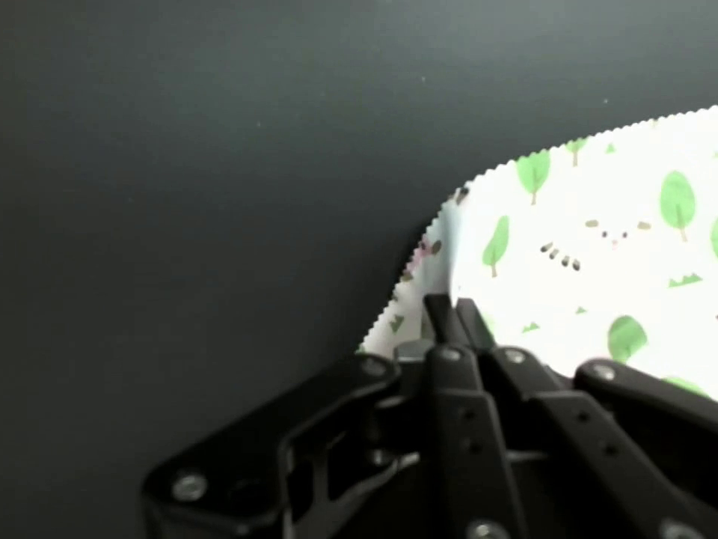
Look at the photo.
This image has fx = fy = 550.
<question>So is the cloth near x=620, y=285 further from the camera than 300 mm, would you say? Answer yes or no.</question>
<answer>no</answer>
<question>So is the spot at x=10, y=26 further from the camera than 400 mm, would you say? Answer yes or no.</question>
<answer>no</answer>
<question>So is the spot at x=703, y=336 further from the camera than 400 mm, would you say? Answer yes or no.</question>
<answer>no</answer>
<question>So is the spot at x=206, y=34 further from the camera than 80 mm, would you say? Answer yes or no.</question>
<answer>yes</answer>
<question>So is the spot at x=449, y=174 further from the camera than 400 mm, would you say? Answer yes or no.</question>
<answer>no</answer>
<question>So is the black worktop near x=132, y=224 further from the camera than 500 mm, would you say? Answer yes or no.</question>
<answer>no</answer>
